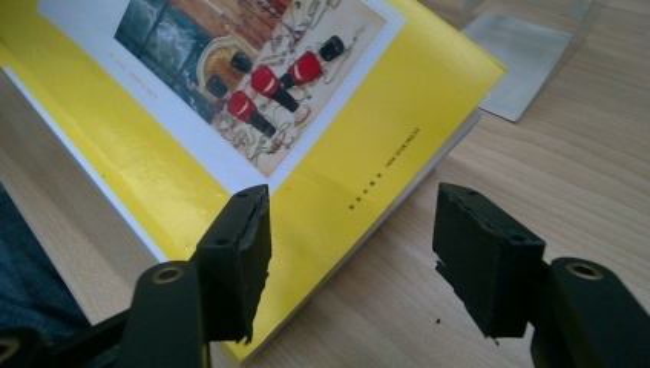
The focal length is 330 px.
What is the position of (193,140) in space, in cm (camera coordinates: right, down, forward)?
(-5.9, -2.0, 15.1)

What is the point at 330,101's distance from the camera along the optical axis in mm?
133

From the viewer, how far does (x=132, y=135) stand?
0.514ft

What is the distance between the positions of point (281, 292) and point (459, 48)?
0.367ft

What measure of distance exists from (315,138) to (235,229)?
2.80 inches

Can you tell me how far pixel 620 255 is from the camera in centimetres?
15.8

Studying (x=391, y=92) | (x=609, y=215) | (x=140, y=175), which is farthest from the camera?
(x=609, y=215)

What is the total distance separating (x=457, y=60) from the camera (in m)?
0.12

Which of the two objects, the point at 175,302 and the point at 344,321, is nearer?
the point at 175,302

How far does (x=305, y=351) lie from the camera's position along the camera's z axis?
13.8 centimetres

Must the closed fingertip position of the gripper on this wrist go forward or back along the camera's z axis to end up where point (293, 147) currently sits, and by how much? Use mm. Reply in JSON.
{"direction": "forward", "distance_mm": 26}

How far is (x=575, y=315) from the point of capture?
0.171ft

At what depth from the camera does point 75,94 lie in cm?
16.6

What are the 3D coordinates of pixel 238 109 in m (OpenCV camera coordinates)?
(-0.037, -0.033, 0.145)

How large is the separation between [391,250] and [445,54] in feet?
0.30

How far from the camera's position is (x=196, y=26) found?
14.8cm

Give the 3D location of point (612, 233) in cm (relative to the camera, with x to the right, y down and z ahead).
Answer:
(14.4, 2.4, 16.5)

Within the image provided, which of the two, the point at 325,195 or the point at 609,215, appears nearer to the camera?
the point at 325,195

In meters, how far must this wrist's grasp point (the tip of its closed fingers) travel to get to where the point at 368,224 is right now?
0.02

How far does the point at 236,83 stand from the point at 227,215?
8.6cm

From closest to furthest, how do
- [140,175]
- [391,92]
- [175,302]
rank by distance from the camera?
[175,302]
[391,92]
[140,175]

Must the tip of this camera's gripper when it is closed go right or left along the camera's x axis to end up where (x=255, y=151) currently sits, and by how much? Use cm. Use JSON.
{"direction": "left", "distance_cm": 3.8}

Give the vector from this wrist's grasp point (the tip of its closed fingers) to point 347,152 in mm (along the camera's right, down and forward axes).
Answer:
(0, -21, 19)

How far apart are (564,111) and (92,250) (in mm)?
297

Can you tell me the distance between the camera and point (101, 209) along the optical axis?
18.5cm

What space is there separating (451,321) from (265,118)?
11.8 cm
